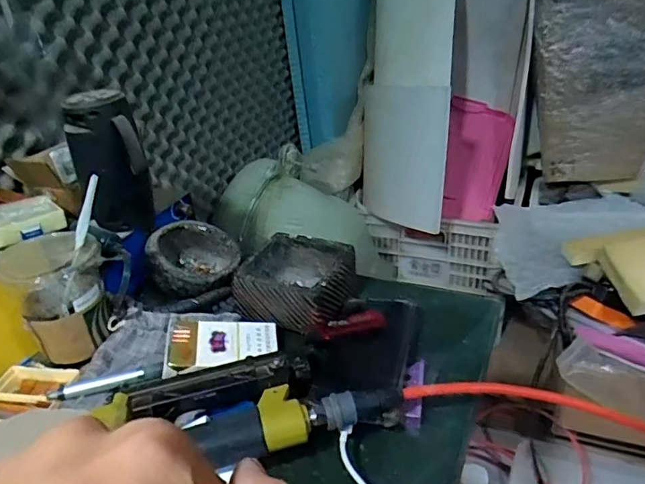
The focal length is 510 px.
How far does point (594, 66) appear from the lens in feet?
3.805

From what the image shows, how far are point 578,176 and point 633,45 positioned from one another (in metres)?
0.320

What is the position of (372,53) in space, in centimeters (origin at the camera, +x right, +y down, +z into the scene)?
(12.3, -46.9, 126.0)

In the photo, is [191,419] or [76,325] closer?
[191,419]

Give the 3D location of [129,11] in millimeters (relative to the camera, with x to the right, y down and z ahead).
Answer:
(-290, -347, 760)

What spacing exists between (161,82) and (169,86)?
0.81 inches

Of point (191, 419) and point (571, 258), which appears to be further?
point (571, 258)

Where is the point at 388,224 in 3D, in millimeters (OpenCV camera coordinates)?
(164, -44, 1271)

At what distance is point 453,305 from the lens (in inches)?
22.22

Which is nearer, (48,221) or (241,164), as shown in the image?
(48,221)

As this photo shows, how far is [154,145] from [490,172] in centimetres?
88.7

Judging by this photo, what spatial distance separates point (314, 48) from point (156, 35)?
1.451 ft

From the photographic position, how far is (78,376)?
493mm

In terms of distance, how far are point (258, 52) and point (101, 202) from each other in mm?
623

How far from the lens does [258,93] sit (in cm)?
110.8

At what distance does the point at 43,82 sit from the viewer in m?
0.665

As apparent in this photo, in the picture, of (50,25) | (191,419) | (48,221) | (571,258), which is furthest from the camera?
(571,258)

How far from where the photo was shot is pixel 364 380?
21.13 inches

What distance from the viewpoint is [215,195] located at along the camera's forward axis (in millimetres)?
1039

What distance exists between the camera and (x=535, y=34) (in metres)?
1.120

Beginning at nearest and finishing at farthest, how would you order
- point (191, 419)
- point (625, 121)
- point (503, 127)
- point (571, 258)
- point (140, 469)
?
1. point (140, 469)
2. point (191, 419)
3. point (571, 258)
4. point (625, 121)
5. point (503, 127)

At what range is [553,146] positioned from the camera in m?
1.270

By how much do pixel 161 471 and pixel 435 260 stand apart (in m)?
1.233
